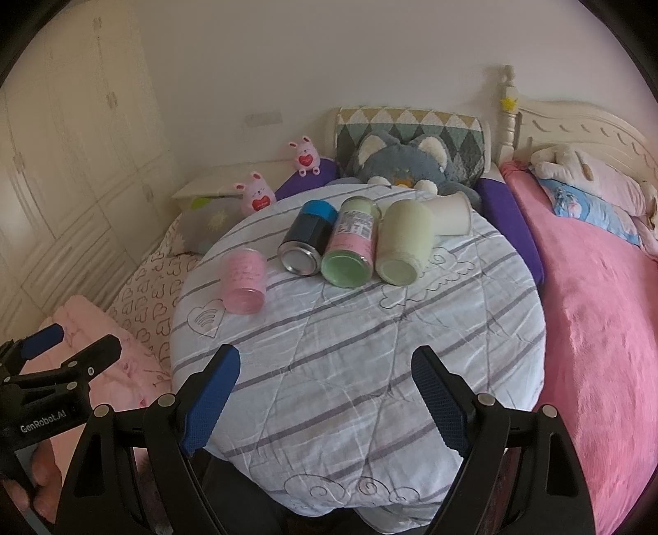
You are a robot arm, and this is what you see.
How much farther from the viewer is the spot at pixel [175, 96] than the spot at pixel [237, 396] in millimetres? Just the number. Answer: 977
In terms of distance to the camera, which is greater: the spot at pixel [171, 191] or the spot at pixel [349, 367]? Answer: spot at pixel [171, 191]
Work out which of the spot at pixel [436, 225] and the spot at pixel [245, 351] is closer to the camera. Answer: spot at pixel [245, 351]
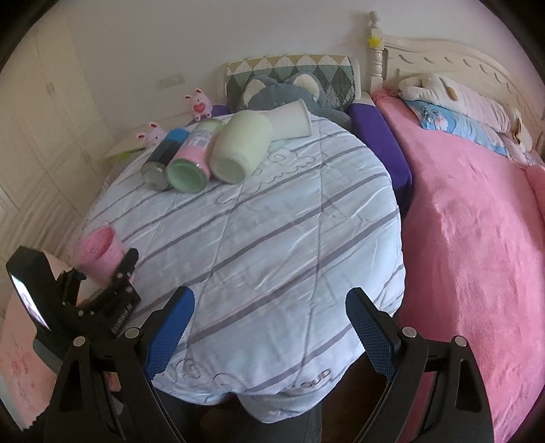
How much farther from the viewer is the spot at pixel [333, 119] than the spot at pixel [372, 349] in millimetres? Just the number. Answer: 663
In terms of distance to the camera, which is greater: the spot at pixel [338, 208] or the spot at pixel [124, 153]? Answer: spot at pixel [124, 153]
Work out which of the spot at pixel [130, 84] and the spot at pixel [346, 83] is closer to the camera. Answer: spot at pixel [346, 83]
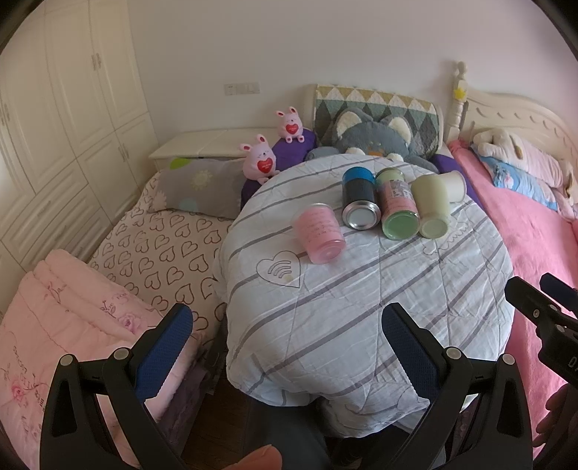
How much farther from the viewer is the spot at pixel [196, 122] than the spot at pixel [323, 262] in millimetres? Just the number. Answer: 1176
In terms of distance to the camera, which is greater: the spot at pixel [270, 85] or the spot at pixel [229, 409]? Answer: spot at pixel [270, 85]
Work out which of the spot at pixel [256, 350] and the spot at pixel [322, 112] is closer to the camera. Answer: spot at pixel [256, 350]
